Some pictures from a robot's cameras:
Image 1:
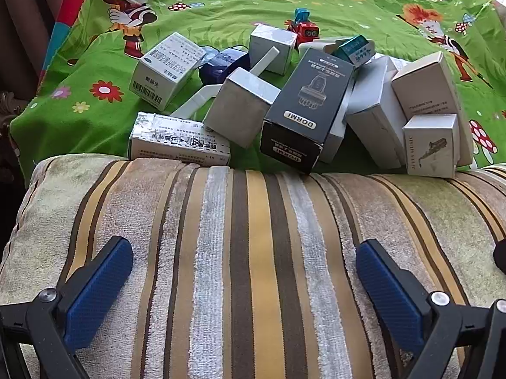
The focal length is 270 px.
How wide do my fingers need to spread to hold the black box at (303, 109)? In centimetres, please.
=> 3.8 centimetres
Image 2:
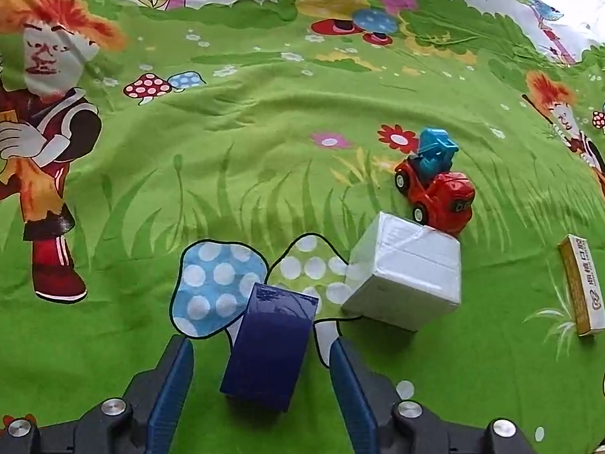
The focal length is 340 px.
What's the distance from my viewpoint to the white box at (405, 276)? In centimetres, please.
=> 12.5 centimetres
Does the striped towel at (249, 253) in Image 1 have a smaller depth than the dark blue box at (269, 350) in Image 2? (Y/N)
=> Y
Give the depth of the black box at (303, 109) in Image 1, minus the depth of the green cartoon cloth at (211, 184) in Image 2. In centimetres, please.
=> -3.0 centimetres
